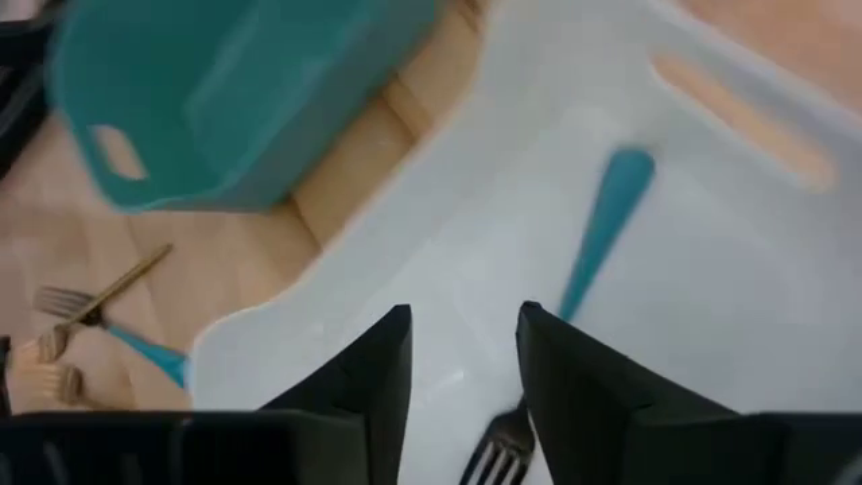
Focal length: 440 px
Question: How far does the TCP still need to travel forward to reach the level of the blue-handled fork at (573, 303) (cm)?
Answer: I'd say 6.2 cm.

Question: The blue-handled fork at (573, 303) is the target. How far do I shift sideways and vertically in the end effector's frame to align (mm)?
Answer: It's 48 mm right and 29 mm down.

